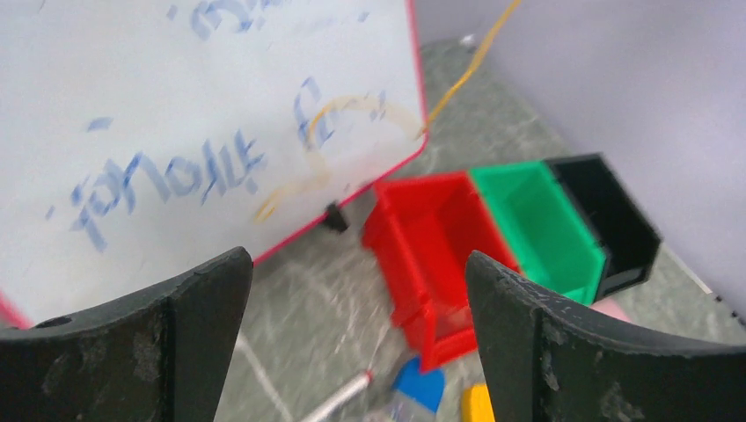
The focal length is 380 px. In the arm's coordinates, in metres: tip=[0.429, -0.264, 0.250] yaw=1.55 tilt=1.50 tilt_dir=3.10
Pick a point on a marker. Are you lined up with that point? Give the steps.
Marker: pixel (355, 386)
Spot straight below the gripper: (286, 378)
Gap right in the picture ≈ 0.061 m
Gap up in the picture ≈ -0.003 m
Picture right, in the arm's axes = (cos(yaw), sin(yaw)) = (cos(1.55), sin(1.55)) = (0.021, 1.000)
Picture up, in the arm's axes = (-sin(yaw), cos(yaw)) = (-1.000, 0.021)
Move = gap right × picture right + gap up × picture up = 0.061 × (0.021, 1.000) + (-0.003) × (-1.000, 0.021) = (0.004, 0.061) m
New position = tip + move = (0.429, -0.264) + (0.004, 0.061) = (0.433, -0.203) m
Length of the move = √(0.004² + 0.061²) = 0.061 m
Lined up (within 0.02 m)? 0.061 ≥ 0.02, so no
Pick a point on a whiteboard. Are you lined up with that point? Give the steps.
Whiteboard: pixel (166, 167)
Spot straight below the gripper: (286, 378)
Gap right in the picture ≈ -0.117 m
Gap up in the picture ≈ 0.114 m
Picture right, in the arm's axes = (cos(yaw), sin(yaw)) = (cos(1.55), sin(1.55)) = (0.021, 1.000)
Picture up, in the arm's axes = (-sin(yaw), cos(yaw)) = (-1.000, 0.021)
Move = gap right × picture right + gap up × picture up = -0.117 × (0.021, 1.000) + 0.114 × (-1.000, 0.021) = (-0.116, -0.115) m
New position = tip + move = (0.429, -0.264) + (-0.116, -0.115) = (0.313, -0.379) m
Length of the move = √((-0.116)² + (-0.115)²) = 0.163 m
Lined up (within 0.02 m)? 0.163 ≥ 0.02, so no
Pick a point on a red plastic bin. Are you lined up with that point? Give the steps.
Red plastic bin: pixel (431, 223)
Spot straight below the gripper: (286, 378)
Gap right in the picture ≈ 0.151 m
Gap up in the picture ≈ 0.190 m
Picture right, in the arm's axes = (cos(yaw), sin(yaw)) = (cos(1.55), sin(1.55)) = (0.021, 1.000)
Picture up, in the arm's axes = (-sin(yaw), cos(yaw)) = (-1.000, 0.021)
Move = gap right × picture right + gap up × picture up = 0.151 × (0.021, 1.000) + 0.190 × (-1.000, 0.021) = (-0.187, 0.155) m
New position = tip + move = (0.429, -0.264) + (-0.187, 0.155) = (0.242, -0.109) m
Length of the move = √((-0.187)² + 0.155²) = 0.243 m
Lined up (within 0.02 m)? 0.243 ≥ 0.02, so no
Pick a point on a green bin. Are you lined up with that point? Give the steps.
Green bin: pixel (560, 257)
Spot straight below the gripper: (286, 378)
Gap right in the picture ≈ 0.309 m
Gap up in the picture ≈ 0.154 m
Picture right, in the arm's axes = (cos(yaw), sin(yaw)) = (cos(1.55), sin(1.55)) = (0.021, 1.000)
Picture up, in the arm's axes = (-sin(yaw), cos(yaw)) = (-1.000, 0.021)
Move = gap right × picture right + gap up × picture up = 0.309 × (0.021, 1.000) + 0.154 × (-1.000, 0.021) = (-0.148, 0.312) m
New position = tip + move = (0.429, -0.264) + (-0.148, 0.312) = (0.281, 0.048) m
Length of the move = √((-0.148)² + 0.312²) = 0.345 m
Lined up (within 0.02 m)? 0.345 ≥ 0.02, so no
